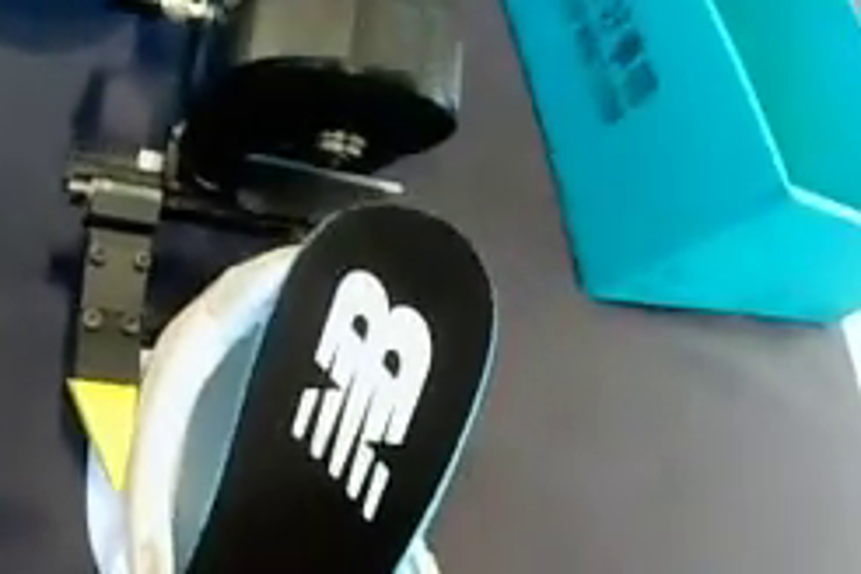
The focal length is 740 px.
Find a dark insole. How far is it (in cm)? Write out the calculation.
Location: (365, 383)
Endpoints: (219, 489), (411, 543)
Size in pixels = sqrt((411 - 219)^2 + (543 - 489)^2) = 199 px
Real size ≈ 5.2 cm
Distance from the camera = focal length * real size / size in pixels = 740 * 5.2 / 199 = 19.3 cm
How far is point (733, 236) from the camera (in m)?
0.32
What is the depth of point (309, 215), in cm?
23.7
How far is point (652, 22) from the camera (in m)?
0.34
